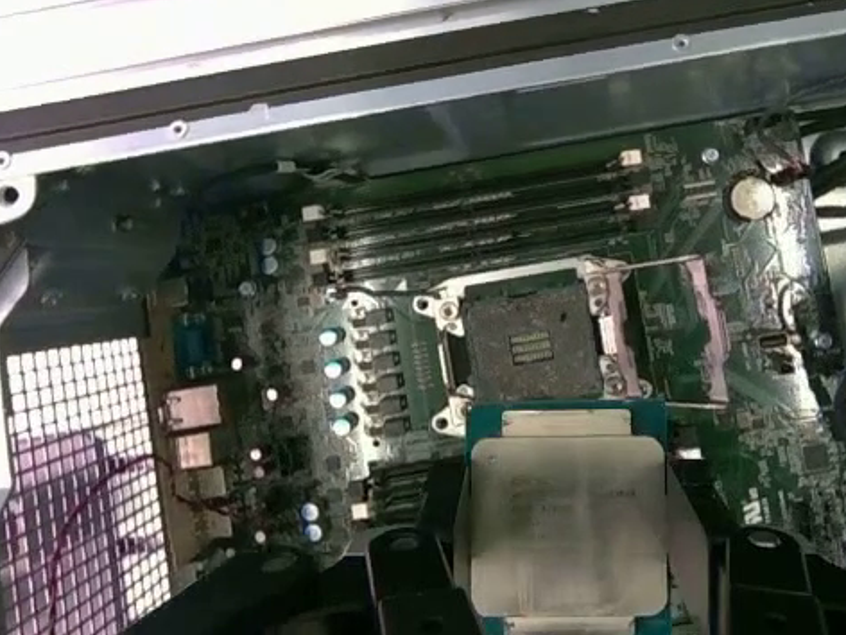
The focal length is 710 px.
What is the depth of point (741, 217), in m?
0.333
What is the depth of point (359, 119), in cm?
19.7
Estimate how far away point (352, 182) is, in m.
0.339
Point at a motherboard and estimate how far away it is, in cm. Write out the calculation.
Position in the image: (359, 311)
Endpoints: (174, 340), (837, 340)
Span in the image = 837 - 174 = 663 px
Actual span ≈ 30.7 cm
Depth = focal length · actual span / span in the image = 710 · 30.7 / 663 = 32.9 cm
